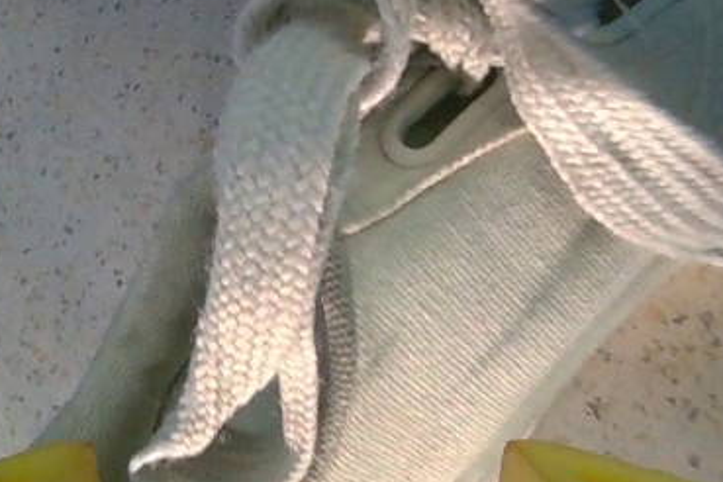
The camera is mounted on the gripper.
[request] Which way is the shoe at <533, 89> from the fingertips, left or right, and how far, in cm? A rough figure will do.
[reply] Right by 3cm.
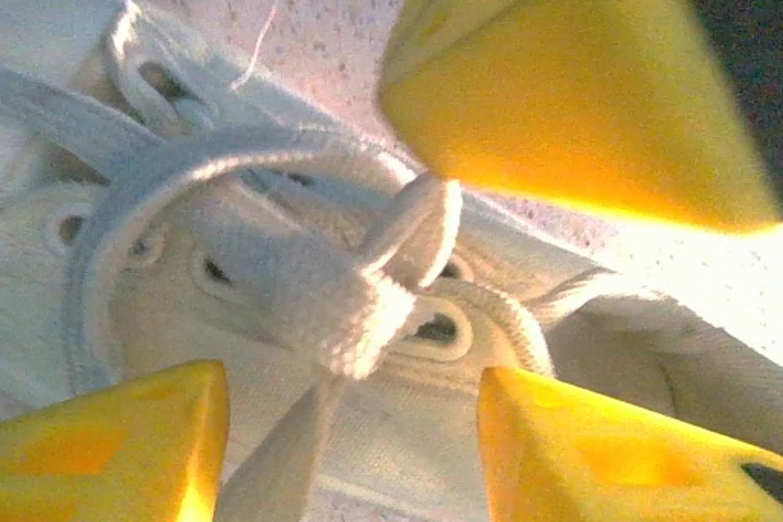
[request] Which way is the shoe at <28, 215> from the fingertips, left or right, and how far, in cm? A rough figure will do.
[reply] Left by 6cm.
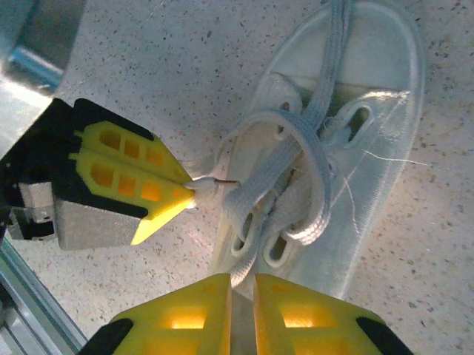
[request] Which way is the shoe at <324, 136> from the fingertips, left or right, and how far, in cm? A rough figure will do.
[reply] Right by 4cm.
